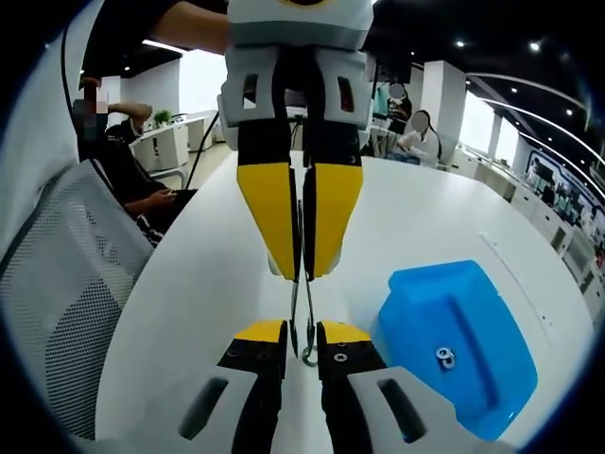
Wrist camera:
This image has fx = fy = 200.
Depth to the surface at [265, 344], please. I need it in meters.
Its depth is about 0.076 m.

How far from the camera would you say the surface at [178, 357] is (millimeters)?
117 mm, roughly.

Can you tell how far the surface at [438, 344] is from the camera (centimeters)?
The camera is 13.5 cm from the surface at [438, 344].

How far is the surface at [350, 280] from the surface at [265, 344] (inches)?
I'd say 5.7 in.

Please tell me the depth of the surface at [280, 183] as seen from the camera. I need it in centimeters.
Looks like 7.5 cm.

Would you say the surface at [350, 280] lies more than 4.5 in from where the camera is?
Yes

